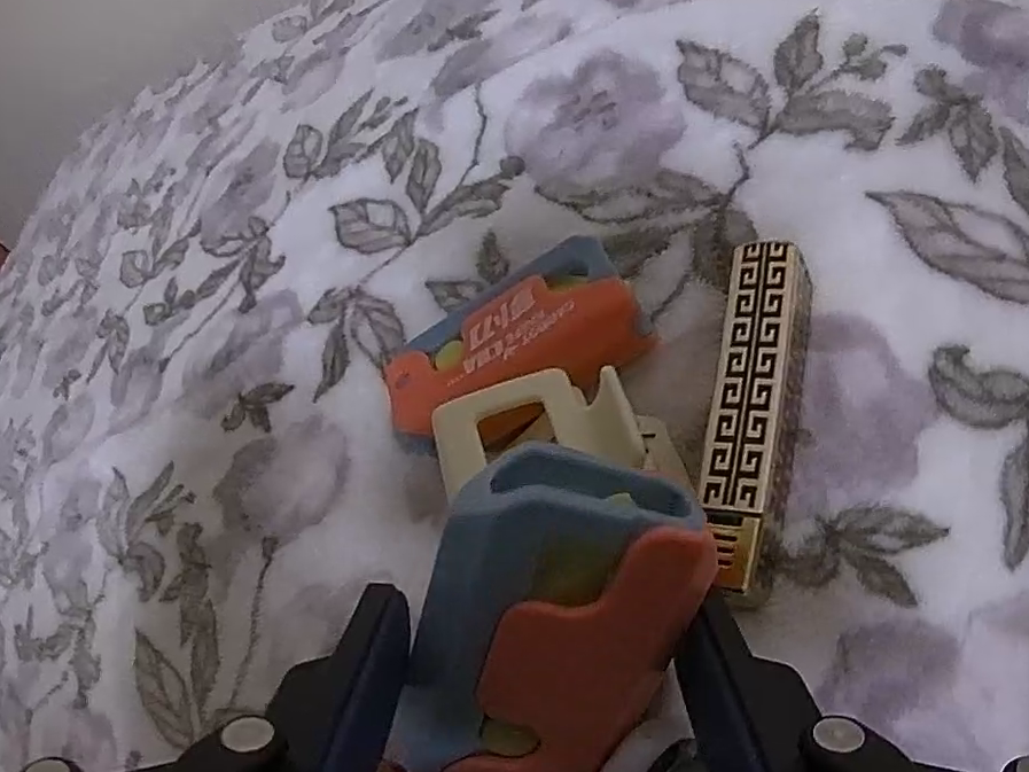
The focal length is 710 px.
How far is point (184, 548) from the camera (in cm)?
23.9
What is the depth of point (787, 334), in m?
0.143
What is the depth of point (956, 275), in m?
0.146
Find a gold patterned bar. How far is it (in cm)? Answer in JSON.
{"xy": [765, 303], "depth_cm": 14.8}
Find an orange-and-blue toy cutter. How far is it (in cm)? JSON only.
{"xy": [568, 313], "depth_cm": 17.0}
